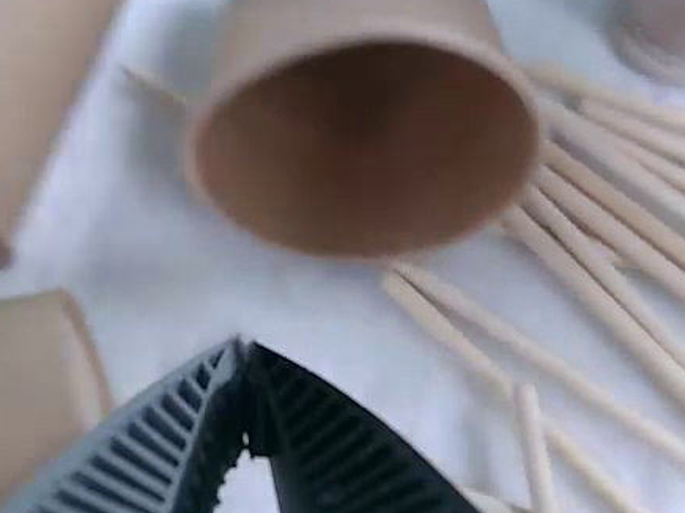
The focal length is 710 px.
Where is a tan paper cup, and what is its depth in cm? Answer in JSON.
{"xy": [366, 128], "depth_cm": 17.5}
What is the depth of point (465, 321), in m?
0.17
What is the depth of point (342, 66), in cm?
18.1
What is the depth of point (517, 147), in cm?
13.8
